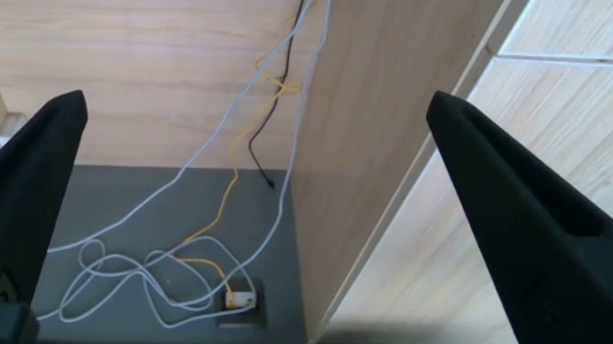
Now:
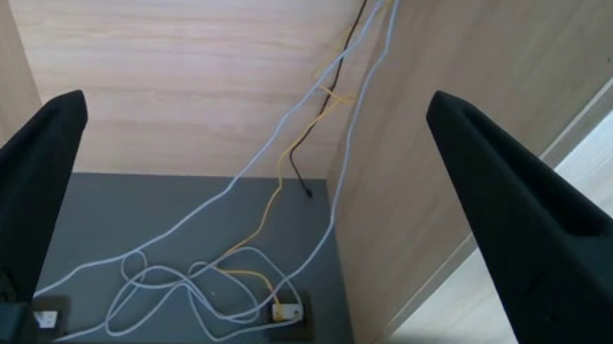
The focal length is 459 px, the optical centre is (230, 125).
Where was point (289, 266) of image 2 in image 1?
[244, 255]
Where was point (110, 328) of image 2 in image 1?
[64, 315]
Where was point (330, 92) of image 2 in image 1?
[278, 81]
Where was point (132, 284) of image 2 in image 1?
[88, 272]
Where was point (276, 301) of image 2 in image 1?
[228, 289]
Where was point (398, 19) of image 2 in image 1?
[337, 7]
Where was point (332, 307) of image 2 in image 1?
[286, 295]
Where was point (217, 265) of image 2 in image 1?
[173, 253]
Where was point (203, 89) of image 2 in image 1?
[157, 79]
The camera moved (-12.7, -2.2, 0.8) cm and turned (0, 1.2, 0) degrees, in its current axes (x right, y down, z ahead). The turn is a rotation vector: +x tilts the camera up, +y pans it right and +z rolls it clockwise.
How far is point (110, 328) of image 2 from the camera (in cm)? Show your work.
In image 1: (64, 315)
Lens distortion: small
Without the rotation = (64, 315) rotated by (0, -1.2, 0) degrees = (53, 316)
Parallax in x = 53 - 110 = -57 px
Pixels from centre = 53 - 230 = -177 px
Depth = (focal length · move right - pixels from centre · move ahead) / parallax = (459 · (-12.7) - (-177) · 0.8) / (-57) = (-5829.3 - (-141.6)) / (-57) = -5687.7 / (-57) = 99.8 cm
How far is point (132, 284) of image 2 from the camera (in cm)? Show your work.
In image 1: (88, 272)
Lens distortion: small
Without the rotation = (88, 272) rotated by (0, -1.2, 0) degrees = (77, 273)
Parallax in x = 77 - 132 = -55 px
Pixels from centre = 77 - 230 = -153 px
Depth = (focal length · move right - pixels from centre · move ahead) / parallax = (459 · (-12.7) - (-153) · 0.8) / (-55) = (-5829.3 - (-122.4)) / (-55) = -5706.9 / (-55) = 103.8 cm
